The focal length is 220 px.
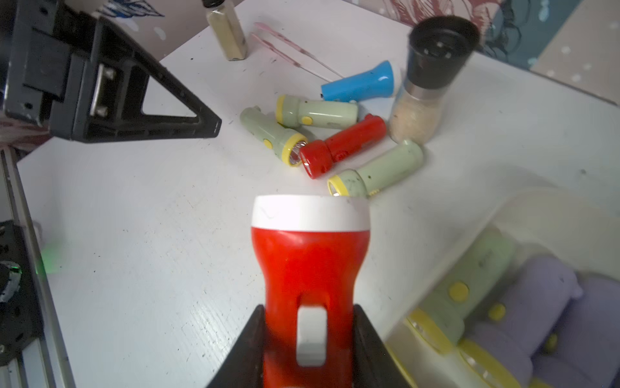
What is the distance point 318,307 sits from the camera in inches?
2.74

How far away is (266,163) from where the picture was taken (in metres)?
0.34

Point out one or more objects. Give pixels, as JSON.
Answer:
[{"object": "cream-white storage box", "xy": [487, 215]}]

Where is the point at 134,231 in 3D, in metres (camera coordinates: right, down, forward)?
(-0.258, 0.055, 0.324)

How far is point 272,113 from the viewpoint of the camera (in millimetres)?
376

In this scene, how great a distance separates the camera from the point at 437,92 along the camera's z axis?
9.22 inches

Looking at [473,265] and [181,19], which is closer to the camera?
[473,265]

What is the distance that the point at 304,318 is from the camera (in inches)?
2.71

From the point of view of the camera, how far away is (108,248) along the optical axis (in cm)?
31.9

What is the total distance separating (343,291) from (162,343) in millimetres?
292

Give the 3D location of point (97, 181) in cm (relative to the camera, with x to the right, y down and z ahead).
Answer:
(-36.5, -1.7, 37.5)

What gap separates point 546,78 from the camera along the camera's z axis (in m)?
0.35

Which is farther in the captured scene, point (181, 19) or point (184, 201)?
point (181, 19)

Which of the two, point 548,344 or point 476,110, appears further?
point 476,110

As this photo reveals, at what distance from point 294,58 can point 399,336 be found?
447 mm

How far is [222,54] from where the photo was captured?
467 mm

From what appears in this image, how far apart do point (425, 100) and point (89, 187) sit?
20.88 inches

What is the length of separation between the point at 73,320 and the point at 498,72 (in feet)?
2.27
